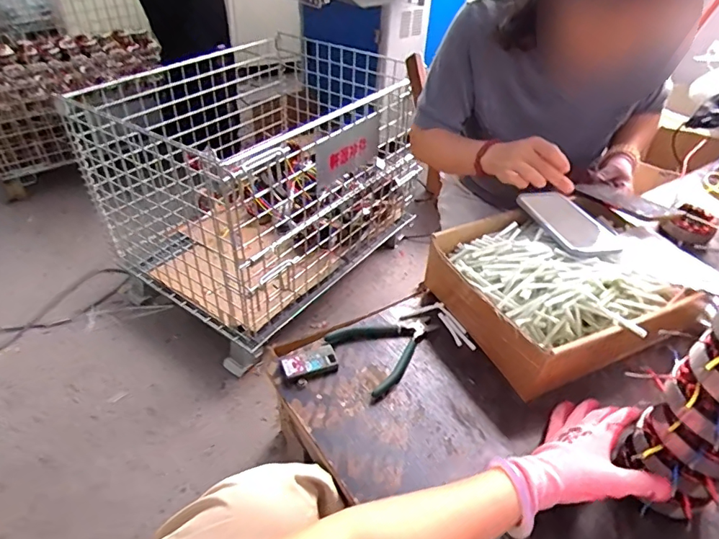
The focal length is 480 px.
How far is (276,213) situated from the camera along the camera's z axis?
109.1 centimetres

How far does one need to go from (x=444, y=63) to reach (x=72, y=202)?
1.724 meters

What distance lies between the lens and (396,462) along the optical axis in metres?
0.516

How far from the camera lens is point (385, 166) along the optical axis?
139.0 centimetres

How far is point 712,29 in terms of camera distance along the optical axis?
1630 millimetres

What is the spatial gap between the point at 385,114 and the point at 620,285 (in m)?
0.828

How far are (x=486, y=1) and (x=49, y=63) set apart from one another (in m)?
2.409

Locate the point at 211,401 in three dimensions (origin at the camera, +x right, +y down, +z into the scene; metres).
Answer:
(-0.379, 0.337, 1.232)

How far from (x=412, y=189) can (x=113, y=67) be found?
1590 millimetres

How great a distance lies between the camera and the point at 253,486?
1.455 feet

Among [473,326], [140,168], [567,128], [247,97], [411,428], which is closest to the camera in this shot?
[411,428]

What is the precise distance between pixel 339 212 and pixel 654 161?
3.224 feet

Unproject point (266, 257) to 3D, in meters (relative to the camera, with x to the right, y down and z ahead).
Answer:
(-0.212, -0.027, 1.102)

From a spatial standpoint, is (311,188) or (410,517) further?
(311,188)

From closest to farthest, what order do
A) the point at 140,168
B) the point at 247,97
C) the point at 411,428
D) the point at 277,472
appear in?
1. the point at 277,472
2. the point at 411,428
3. the point at 140,168
4. the point at 247,97

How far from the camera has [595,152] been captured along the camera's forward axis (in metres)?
0.900

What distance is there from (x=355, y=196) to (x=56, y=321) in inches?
38.87

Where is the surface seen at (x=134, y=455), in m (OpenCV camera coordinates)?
(-0.532, 0.440, 1.138)

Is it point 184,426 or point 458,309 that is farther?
point 184,426

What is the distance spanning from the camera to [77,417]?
119.8 cm

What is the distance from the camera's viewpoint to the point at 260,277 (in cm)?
111.6

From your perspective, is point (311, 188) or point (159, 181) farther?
point (159, 181)

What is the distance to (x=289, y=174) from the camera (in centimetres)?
107.0
